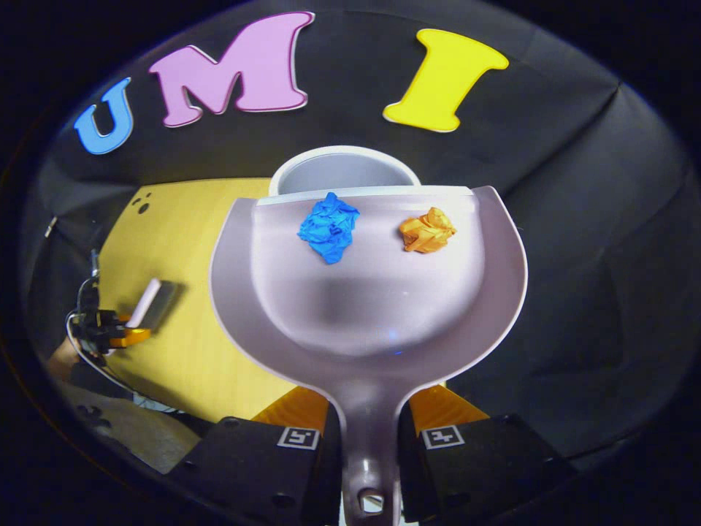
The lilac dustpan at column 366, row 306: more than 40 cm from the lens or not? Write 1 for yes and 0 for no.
0
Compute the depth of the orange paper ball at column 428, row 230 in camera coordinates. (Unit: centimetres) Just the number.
15.1
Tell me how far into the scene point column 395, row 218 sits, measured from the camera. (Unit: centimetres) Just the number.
16.5
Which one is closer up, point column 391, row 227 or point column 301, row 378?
point column 301, row 378
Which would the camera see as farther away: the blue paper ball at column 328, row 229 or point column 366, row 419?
blue paper ball at column 328, row 229
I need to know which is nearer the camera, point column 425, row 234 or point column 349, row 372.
point column 349, row 372
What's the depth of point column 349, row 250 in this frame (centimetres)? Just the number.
16.5
